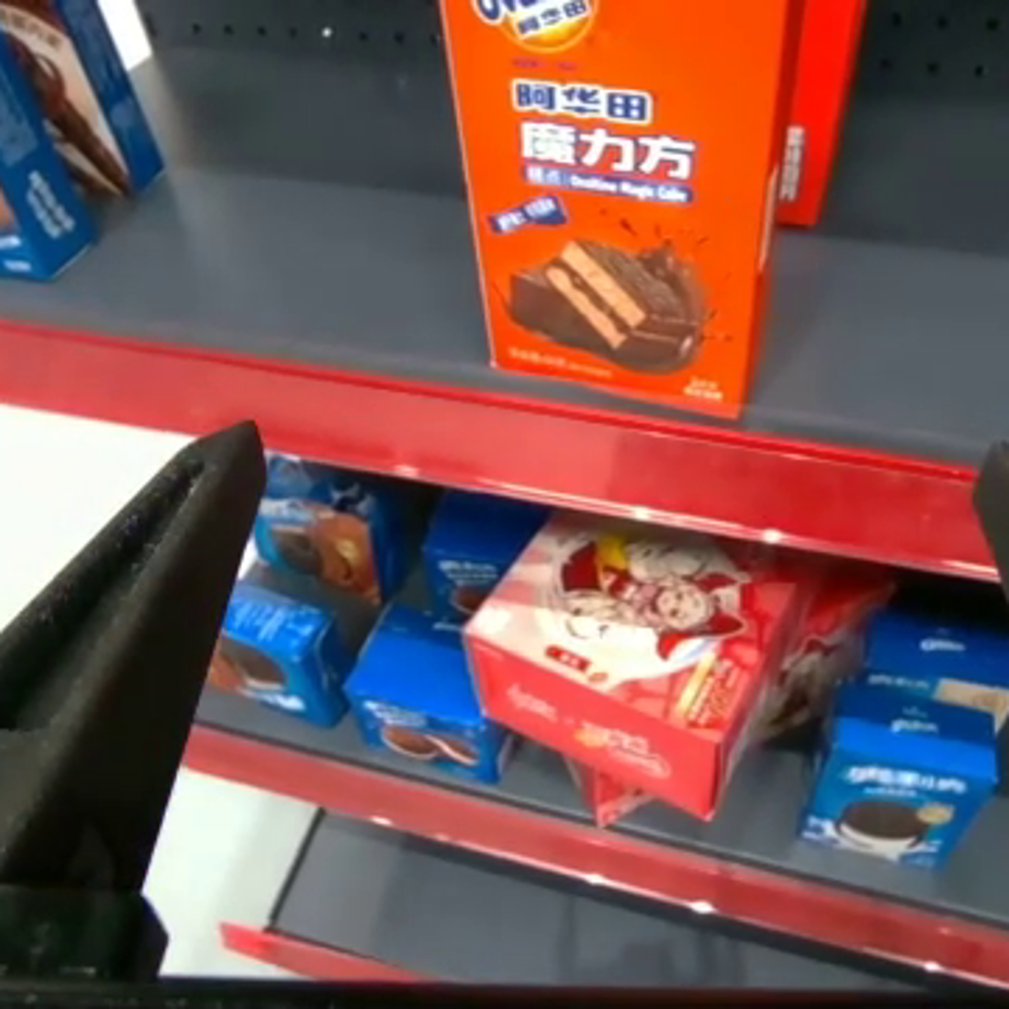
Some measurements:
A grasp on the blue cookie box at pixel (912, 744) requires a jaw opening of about 9.7 cm.
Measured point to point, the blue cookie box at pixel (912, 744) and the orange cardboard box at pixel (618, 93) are 44.9 cm apart.
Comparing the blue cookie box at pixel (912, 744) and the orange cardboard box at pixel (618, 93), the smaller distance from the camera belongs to the orange cardboard box.
